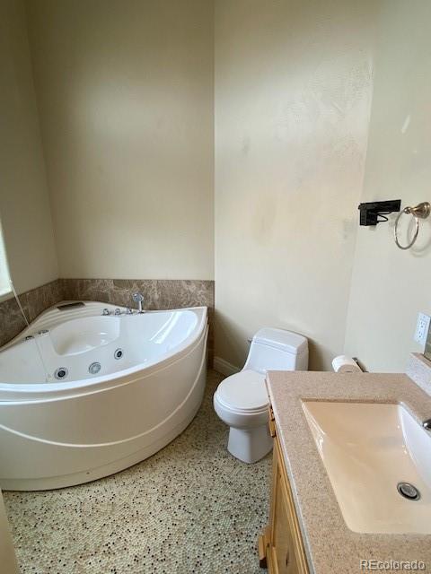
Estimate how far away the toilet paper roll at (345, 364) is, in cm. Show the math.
Endpoints: (332, 367), (359, 366)
Real size: about 13.9 cm
Size in the image = sqrt((359 - 332)^2 + (367 - 366)^2) = 27 px
Focal length: about 280 px
Depth = focal length * real size / size in the image = 280 * 13.9 / 27 = 144.1 cm
